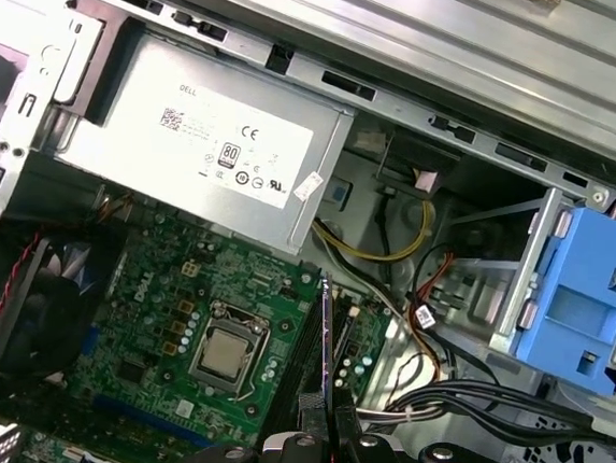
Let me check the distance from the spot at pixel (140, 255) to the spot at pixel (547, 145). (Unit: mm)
roughly 299 mm
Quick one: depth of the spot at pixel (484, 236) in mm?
roughly 311 mm
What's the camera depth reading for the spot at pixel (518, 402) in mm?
roughly 261 mm
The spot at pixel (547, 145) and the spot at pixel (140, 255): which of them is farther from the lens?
the spot at pixel (140, 255)
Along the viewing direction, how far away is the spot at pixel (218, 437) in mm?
roughly 343 mm
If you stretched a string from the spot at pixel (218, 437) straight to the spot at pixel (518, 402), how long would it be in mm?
roughly 229 mm
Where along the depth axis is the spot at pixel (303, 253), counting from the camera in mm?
roughly 365 mm
